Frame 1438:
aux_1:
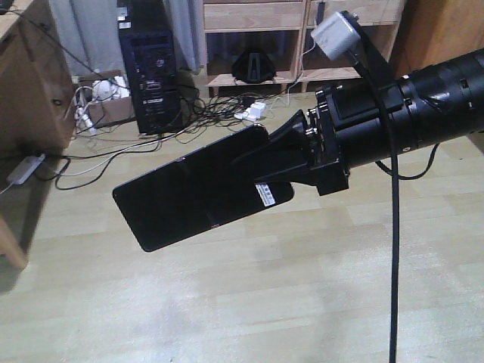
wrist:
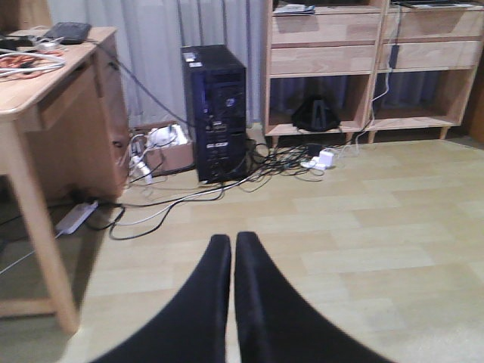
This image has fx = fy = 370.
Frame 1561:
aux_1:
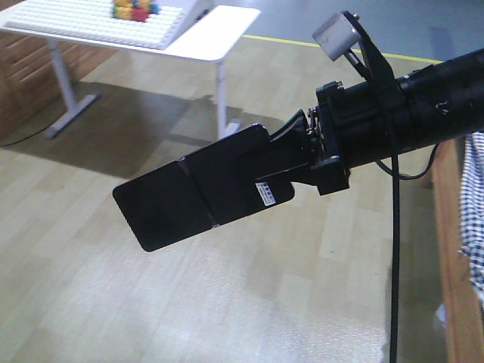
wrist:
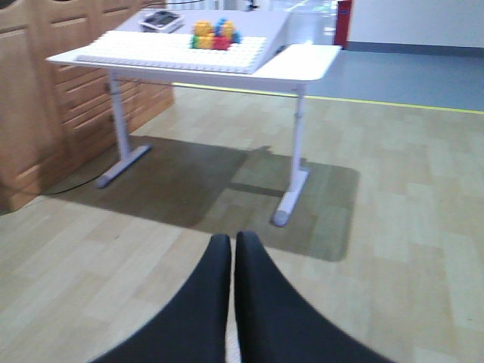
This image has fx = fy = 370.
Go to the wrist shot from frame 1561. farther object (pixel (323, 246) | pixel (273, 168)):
pixel (273, 168)
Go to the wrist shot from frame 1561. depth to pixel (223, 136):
7.9 ft
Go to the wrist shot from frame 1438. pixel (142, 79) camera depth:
7.7 ft
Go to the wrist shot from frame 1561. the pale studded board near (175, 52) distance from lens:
4.8 ft
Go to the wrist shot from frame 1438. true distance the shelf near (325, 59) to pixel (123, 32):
3.8 ft
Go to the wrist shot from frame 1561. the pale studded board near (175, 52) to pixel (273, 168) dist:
2.8 ft
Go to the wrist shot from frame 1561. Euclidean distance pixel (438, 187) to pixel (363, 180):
1.1 ft
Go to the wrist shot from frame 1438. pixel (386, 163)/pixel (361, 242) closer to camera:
pixel (361, 242)
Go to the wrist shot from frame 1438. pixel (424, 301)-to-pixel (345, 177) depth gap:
2.3 ft
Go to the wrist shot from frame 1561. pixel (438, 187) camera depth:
6.0 ft
